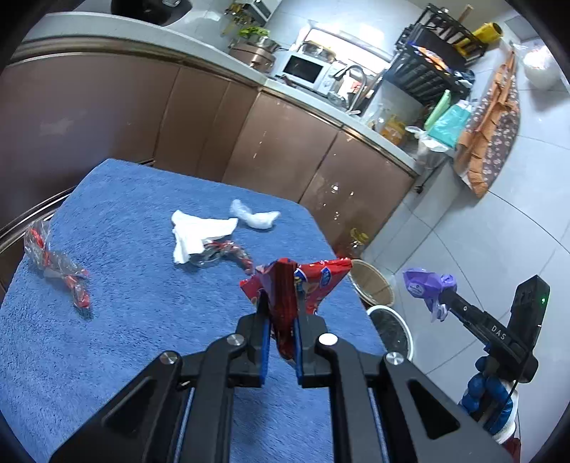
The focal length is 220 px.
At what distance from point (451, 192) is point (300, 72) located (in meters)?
1.264

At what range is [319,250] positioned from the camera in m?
0.498

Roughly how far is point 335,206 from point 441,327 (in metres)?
0.773

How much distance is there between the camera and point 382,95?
117.4 cm

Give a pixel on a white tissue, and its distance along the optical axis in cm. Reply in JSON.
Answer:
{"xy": [198, 231], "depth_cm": 31.5}

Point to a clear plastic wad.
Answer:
(254, 216)

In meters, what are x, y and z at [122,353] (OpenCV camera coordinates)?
(-0.171, 0.122, 0.163)

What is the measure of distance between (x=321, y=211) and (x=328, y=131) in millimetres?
414

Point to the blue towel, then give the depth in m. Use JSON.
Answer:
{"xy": [124, 321], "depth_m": 0.192}

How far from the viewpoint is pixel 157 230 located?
0.322 m

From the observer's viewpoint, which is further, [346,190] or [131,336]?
[346,190]

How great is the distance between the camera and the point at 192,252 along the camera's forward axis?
0.277m

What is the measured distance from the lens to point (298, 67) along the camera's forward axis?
1215 millimetres

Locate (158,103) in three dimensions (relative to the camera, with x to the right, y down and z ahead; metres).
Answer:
(-0.334, -0.368, 0.438)

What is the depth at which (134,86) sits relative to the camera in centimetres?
32.3

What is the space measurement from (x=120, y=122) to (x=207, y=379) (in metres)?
0.574

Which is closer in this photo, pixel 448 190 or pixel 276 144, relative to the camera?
pixel 448 190

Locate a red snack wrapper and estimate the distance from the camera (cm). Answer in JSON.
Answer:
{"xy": [321, 281], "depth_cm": 11.6}

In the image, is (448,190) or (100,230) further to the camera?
(448,190)

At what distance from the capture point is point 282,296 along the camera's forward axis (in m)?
0.092

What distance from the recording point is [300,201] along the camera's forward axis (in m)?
1.146
